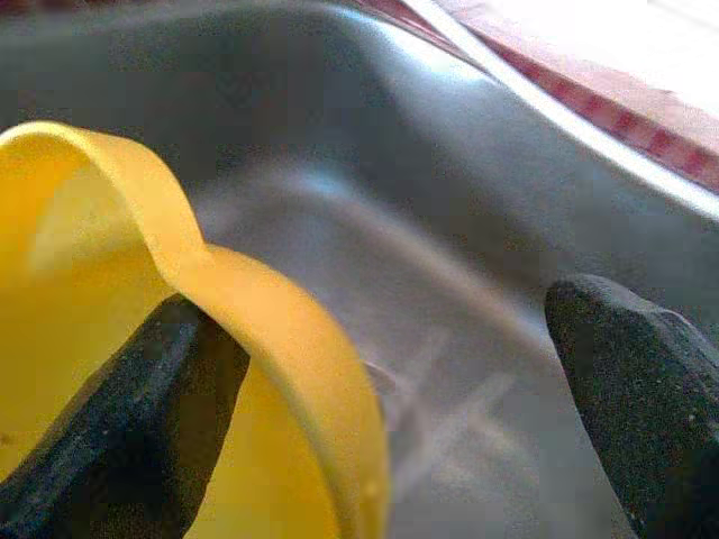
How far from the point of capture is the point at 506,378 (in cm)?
29.5

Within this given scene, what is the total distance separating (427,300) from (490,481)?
121 millimetres

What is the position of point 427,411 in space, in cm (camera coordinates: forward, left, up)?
(27.6, -4.4, -9.1)

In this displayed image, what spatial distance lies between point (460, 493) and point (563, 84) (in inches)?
9.43

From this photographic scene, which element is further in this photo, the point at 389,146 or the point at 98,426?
the point at 389,146

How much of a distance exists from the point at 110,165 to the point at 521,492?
26.5cm

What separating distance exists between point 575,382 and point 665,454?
24mm

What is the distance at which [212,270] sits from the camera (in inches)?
3.06

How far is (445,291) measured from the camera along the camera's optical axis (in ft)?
1.04

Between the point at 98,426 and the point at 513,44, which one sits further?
the point at 513,44

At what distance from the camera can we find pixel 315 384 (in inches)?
2.83

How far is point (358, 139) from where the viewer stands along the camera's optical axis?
0.999ft

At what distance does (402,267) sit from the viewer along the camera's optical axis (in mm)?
327

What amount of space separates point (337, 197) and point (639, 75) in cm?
20.9

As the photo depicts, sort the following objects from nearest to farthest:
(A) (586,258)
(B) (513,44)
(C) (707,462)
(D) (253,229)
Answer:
1. (C) (707,462)
2. (A) (586,258)
3. (B) (513,44)
4. (D) (253,229)

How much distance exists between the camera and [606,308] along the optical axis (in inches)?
3.03

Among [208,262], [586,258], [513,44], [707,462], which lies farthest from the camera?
[513,44]

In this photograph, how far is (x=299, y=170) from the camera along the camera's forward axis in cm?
33.5

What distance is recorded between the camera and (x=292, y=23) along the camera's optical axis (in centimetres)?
27.4

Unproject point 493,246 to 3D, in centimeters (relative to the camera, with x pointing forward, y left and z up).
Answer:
(28.5, -8.7, 1.1)

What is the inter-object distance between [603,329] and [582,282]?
16 mm

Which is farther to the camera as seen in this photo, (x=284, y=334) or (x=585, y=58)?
(x=585, y=58)

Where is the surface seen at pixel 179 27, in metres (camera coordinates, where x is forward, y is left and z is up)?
(0.249, 0.099, 0.131)
